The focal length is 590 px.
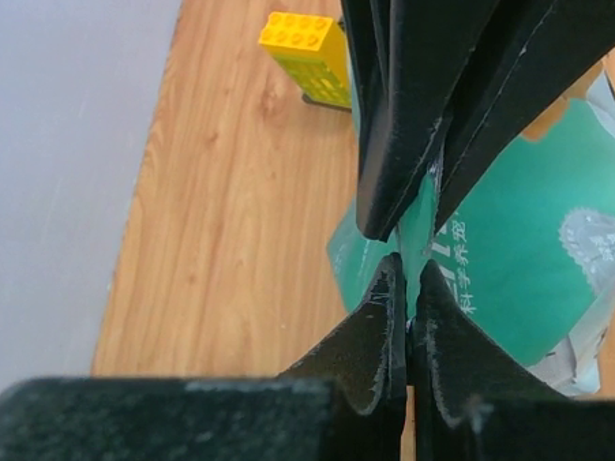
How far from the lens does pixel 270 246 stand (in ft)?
1.841

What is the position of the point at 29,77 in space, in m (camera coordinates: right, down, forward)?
(-0.242, -0.137, 0.567)

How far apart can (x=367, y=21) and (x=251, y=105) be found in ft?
1.691

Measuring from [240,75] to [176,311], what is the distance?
0.258m

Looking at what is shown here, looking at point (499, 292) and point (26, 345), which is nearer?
point (499, 292)

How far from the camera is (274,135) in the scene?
1.981 ft

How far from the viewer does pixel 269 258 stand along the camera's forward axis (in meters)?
0.557

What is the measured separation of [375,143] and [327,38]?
0.376 meters

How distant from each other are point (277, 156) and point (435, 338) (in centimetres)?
51.2

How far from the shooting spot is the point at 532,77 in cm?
9.2

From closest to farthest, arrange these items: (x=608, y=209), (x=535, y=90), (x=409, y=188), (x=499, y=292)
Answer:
1. (x=535, y=90)
2. (x=409, y=188)
3. (x=499, y=292)
4. (x=608, y=209)

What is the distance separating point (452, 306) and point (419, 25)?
0.052m

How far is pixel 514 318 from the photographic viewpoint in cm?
18.3

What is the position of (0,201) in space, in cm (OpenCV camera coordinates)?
(-25.0, -2.6, 54.1)

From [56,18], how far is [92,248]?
8.68 inches

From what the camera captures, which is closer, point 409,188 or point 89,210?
point 409,188

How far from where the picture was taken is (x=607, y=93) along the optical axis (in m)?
0.266

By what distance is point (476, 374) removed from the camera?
0.253ft

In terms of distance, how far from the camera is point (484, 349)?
0.087 m

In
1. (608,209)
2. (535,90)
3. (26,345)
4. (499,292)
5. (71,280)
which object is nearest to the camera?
(535,90)

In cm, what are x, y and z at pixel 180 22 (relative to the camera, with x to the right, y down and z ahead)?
(-14.8, -25.0, 73.2)

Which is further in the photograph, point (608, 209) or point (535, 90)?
point (608, 209)

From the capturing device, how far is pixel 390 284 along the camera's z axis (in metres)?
0.120
